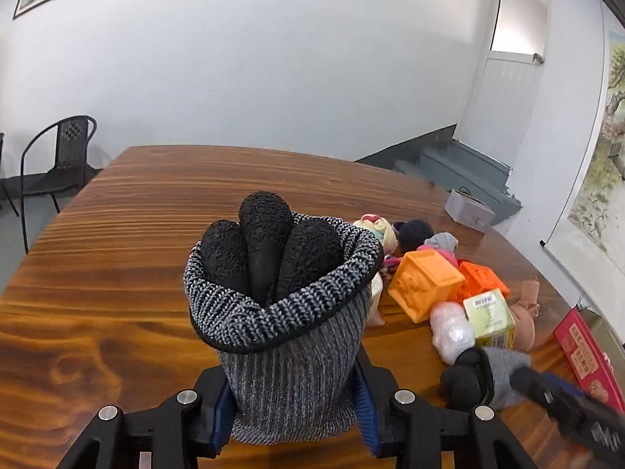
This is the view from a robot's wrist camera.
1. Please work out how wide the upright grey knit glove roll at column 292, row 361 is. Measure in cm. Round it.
5
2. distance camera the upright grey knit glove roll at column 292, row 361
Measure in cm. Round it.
7
